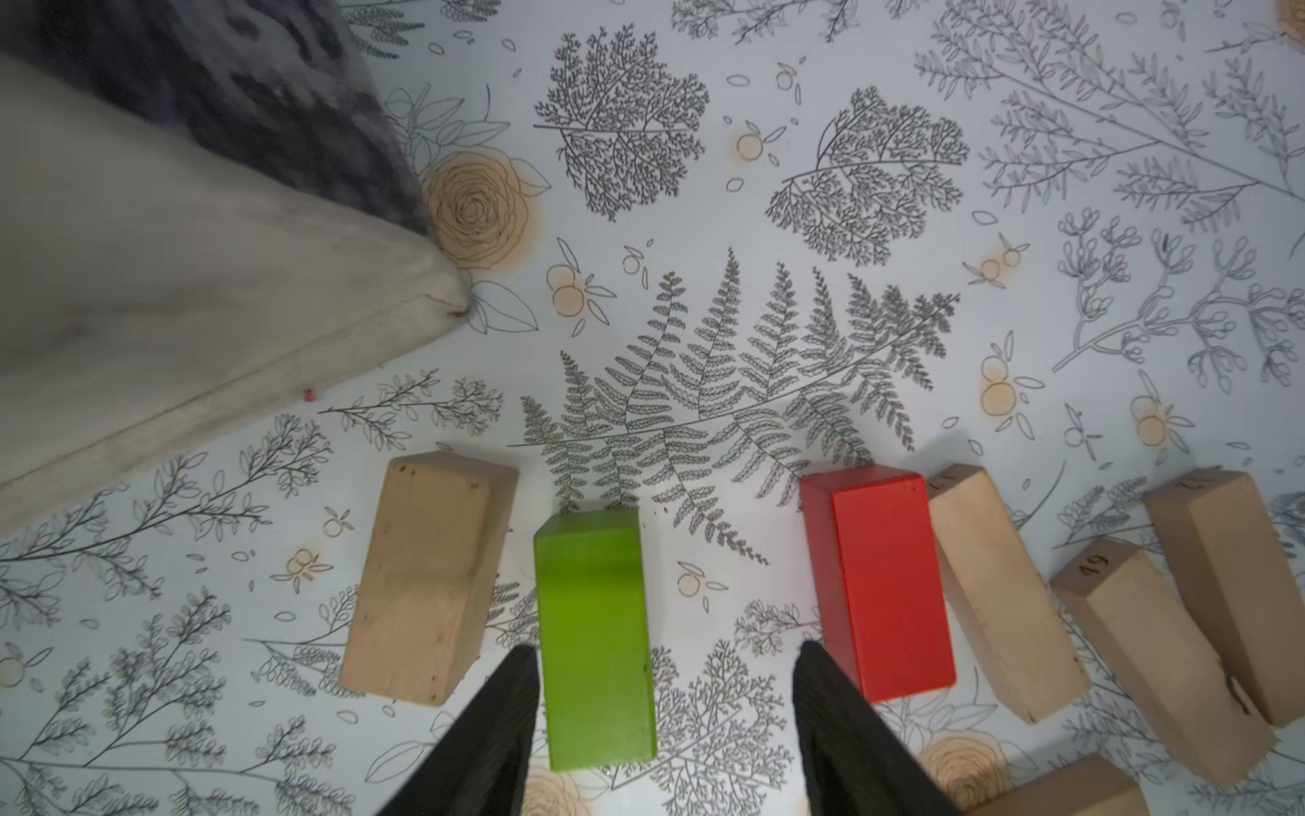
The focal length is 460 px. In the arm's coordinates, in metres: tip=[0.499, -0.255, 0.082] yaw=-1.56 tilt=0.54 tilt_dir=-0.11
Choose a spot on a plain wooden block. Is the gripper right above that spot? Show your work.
Plain wooden block: at (994, 587)
Spot straight below the gripper: (650, 606)
Error right in the image ≈ 0.111 m
Error up in the image ≈ -0.001 m
Image right, in the arm's axes = (cos(yaw), sin(yaw)) = (cos(-1.56), sin(-1.56)) = (0.011, -1.000)
Image up, in the arm's axes = (-sin(yaw), cos(yaw)) = (1.000, 0.011)
Move = error right × image right + error up × image up = 0.111 × (0.011, -1.000) + (-0.001) × (1.000, 0.011) = (0.000, -0.111) m
Goal = tip + move = (0.499, -0.255) + (0.000, -0.111) = (0.499, -0.366) m
Length of the move = √(0.000² + (-0.111)²) = 0.111 m
Lined up (within 0.02 m)? 0.111 ≥ 0.02, so no
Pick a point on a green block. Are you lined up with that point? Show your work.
Green block: at (586, 545)
Spot straight below the gripper: (650, 606)
Error right in the image ≈ -0.018 m
Error up in the image ≈ 0.016 m
Image right, in the arm's axes = (cos(yaw), sin(yaw)) = (cos(-1.56), sin(-1.56)) = (0.011, -1.000)
Image up, in the arm's axes = (-sin(yaw), cos(yaw)) = (1.000, 0.011)
Move = error right × image right + error up × image up = -0.018 × (0.011, -1.000) + 0.016 × (1.000, 0.011) = (0.016, 0.018) m
Goal = tip + move = (0.499, -0.255) + (0.016, 0.018) = (0.515, -0.237) m
Length of the move = √(0.016² + 0.018²) = 0.024 m
Lined up (within 0.02 m)? 0.024 ≥ 0.02, so no
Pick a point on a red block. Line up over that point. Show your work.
Red block: at (863, 505)
Spot straight below the gripper: (650, 606)
Error right in the image ≈ 0.062 m
Error up in the image ≈ 0.025 m
Image right, in the arm's axes = (cos(yaw), sin(yaw)) = (cos(-1.56), sin(-1.56)) = (0.011, -1.000)
Image up, in the arm's axes = (-sin(yaw), cos(yaw)) = (1.000, 0.011)
Move = error right × image right + error up × image up = 0.062 × (0.011, -1.000) + 0.025 × (1.000, 0.011) = (0.026, -0.062) m
Goal = tip + move = (0.499, -0.255) + (0.026, -0.062) = (0.525, -0.317) m
Length of the move = √(0.026² + (-0.062)²) = 0.067 m
Lined up already (within 0.02 m)? 0.067 ≥ 0.02, so no
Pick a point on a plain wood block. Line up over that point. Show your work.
Plain wood block: at (1139, 627)
Spot straight below the gripper: (650, 606)
Error right in the image ≈ 0.160 m
Error up in the image ≈ -0.015 m
Image right, in the arm's axes = (cos(yaw), sin(yaw)) = (cos(-1.56), sin(-1.56)) = (0.011, -1.000)
Image up, in the arm's axes = (-sin(yaw), cos(yaw)) = (1.000, 0.011)
Move = error right × image right + error up × image up = 0.160 × (0.011, -1.000) + (-0.015) × (1.000, 0.011) = (-0.013, -0.160) m
Goal = tip + move = (0.499, -0.255) + (-0.013, -0.160) = (0.486, -0.415) m
Length of the move = √((-0.013)² + (-0.160)²) = 0.161 m
Lined up already (within 0.02 m)? 0.161 ≥ 0.02, so no
